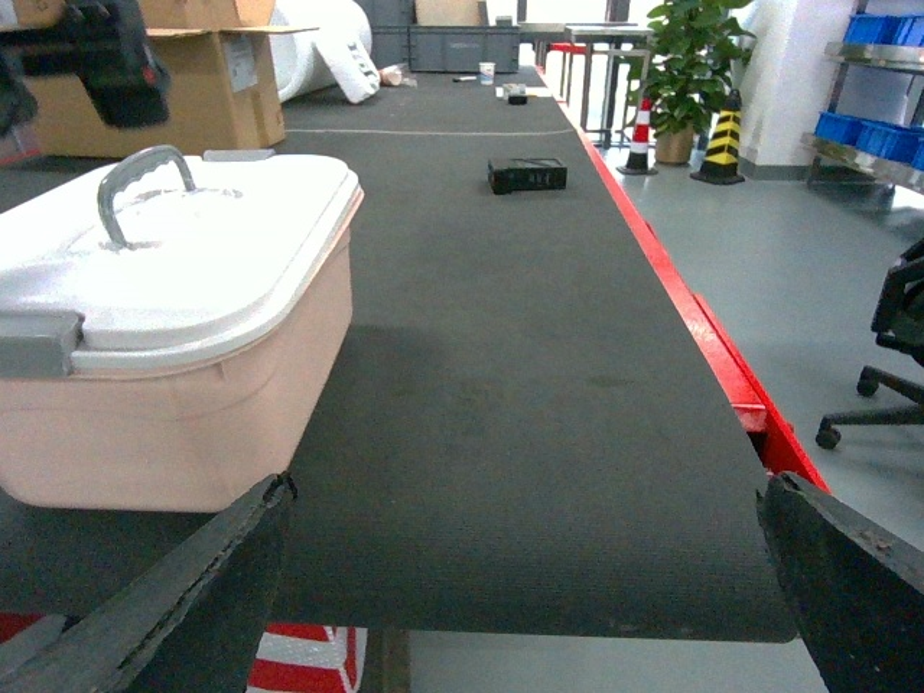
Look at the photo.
Q: Identify whether the box near <175, 363> is left or right of the gripper in the image.
A: left
Q: Given the gripper's current pointing direction, how far ahead of the fingertips is the box near <175, 363>? Use centimeters.
A: 16.1 cm
